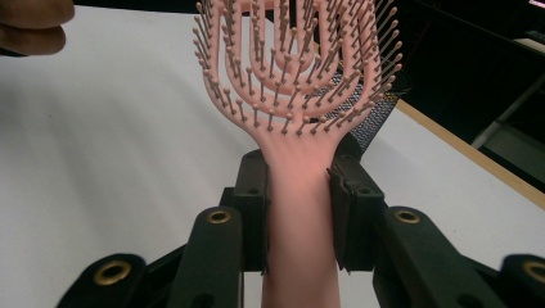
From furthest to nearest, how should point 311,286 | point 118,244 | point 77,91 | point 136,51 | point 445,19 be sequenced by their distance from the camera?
point 445,19
point 136,51
point 77,91
point 118,244
point 311,286

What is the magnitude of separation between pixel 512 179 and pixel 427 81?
1384mm

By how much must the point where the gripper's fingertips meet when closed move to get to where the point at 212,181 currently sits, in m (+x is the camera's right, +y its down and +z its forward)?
(-0.057, 0.014, 0.119)

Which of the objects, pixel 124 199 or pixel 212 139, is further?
pixel 212 139

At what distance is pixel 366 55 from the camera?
0.285ft

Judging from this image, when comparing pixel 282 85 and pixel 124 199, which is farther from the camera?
pixel 124 199

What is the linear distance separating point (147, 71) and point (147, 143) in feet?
0.415

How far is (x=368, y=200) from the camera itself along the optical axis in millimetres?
73

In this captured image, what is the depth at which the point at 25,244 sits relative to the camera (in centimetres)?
15.9

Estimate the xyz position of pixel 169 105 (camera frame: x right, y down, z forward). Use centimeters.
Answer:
(-10.7, -5.1, 29.1)

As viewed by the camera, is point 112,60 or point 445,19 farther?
point 445,19

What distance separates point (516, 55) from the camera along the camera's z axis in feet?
2.778

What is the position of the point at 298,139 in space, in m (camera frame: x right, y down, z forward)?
(0.009, -0.005, 0.089)

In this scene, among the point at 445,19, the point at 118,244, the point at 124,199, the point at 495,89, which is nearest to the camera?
the point at 118,244

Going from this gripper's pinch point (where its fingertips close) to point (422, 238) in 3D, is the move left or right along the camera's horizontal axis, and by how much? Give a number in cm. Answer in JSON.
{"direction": "right", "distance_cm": 2.5}

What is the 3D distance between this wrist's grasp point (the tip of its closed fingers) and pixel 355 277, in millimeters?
129

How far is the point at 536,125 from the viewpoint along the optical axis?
1.287 meters

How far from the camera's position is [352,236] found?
0.076 metres

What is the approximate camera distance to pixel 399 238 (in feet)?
0.203

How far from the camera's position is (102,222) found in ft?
0.594

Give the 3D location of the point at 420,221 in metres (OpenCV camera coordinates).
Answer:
(0.037, 0.016, 0.068)

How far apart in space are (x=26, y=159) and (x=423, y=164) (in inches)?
15.24

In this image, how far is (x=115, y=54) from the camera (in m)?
0.334

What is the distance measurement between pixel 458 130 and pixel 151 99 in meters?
1.664

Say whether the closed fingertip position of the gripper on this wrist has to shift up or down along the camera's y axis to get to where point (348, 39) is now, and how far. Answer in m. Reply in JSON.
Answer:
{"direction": "up", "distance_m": 0.044}

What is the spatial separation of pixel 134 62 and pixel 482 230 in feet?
1.390

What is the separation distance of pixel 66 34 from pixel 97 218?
277 millimetres
